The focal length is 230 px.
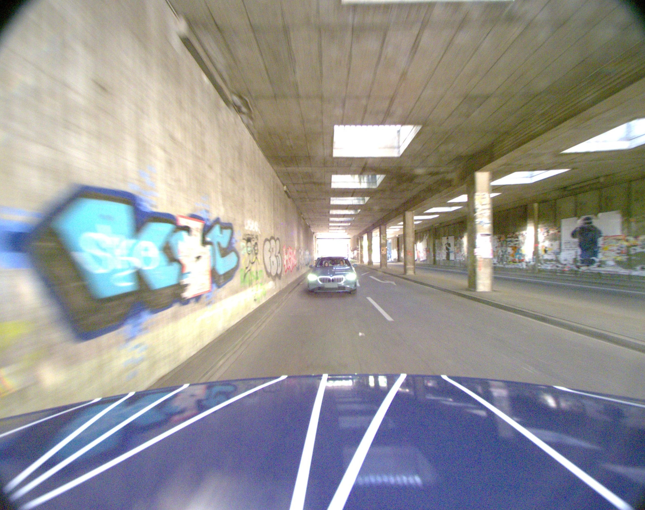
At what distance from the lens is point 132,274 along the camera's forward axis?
8.32 feet

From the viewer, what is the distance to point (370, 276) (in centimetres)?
1671

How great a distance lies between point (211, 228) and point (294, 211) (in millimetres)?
10919

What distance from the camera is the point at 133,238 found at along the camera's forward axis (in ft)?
8.34

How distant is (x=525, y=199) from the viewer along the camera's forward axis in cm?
1522

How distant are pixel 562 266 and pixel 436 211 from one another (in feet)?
28.1

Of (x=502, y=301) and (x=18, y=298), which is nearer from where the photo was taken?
(x=18, y=298)

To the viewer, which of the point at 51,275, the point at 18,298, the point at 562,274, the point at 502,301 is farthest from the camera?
the point at 562,274

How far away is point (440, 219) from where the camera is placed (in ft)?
78.5

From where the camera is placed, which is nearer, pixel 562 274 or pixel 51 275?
pixel 51 275

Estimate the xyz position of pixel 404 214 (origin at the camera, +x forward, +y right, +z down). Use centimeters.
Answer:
(1489, 531, -261)

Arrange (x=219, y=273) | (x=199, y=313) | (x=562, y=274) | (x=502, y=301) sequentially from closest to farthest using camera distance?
(x=199, y=313)
(x=219, y=273)
(x=502, y=301)
(x=562, y=274)

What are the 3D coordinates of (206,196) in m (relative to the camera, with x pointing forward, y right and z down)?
(4.07, -2.01, -1.01)

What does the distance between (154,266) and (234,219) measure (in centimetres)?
258

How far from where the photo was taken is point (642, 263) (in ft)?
31.9

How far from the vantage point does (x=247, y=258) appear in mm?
6055

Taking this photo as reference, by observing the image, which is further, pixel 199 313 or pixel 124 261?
pixel 199 313

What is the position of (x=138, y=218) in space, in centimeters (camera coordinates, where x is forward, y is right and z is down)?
(265, -208, -41)

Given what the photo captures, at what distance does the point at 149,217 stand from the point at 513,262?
69.3 feet

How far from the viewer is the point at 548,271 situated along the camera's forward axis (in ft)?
45.7

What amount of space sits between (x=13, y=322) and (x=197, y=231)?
236cm

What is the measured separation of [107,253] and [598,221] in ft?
59.7

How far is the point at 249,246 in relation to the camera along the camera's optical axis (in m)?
6.26
